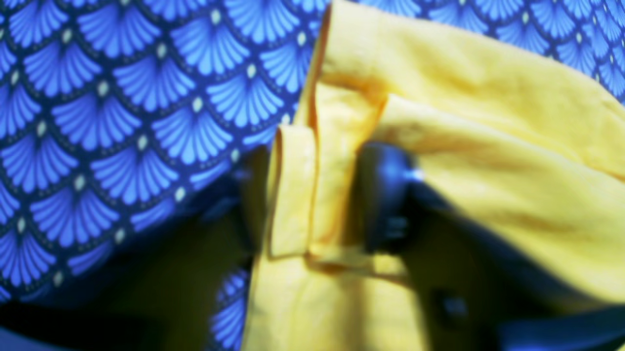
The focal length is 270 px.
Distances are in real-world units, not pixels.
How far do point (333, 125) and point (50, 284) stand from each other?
13.0 cm

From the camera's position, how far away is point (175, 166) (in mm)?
112

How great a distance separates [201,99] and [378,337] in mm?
125

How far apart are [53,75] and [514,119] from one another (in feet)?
0.656

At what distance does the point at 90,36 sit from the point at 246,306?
0.430 feet

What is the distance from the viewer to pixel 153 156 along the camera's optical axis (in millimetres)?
110

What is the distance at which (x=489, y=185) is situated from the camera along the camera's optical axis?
0.389 feet

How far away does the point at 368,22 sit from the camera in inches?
4.24

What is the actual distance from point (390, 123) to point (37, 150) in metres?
0.141

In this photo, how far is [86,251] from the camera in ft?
0.346

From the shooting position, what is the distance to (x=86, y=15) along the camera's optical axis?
107 mm

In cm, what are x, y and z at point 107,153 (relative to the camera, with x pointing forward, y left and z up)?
(10.7, 8.6, 1.0)

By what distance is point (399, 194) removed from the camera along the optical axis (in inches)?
3.34

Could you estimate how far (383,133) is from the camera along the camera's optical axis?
110mm

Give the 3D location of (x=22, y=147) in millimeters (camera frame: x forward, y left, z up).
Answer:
(102, 117, 12)

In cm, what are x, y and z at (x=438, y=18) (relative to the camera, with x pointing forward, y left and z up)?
(13.4, -6.1, 8.1)

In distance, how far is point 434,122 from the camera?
0.110m

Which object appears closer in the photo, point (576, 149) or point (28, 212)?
point (28, 212)
